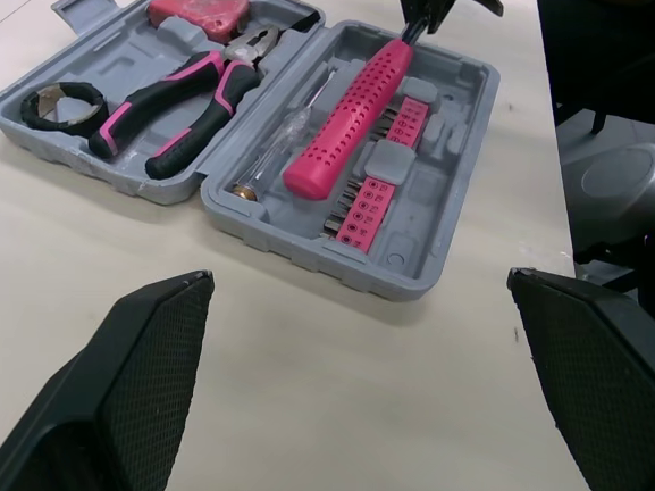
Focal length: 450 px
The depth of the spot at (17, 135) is 0.22 meters.
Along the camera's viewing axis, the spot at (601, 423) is 0.07 meters out.
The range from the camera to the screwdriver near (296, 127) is 0.25 meters.
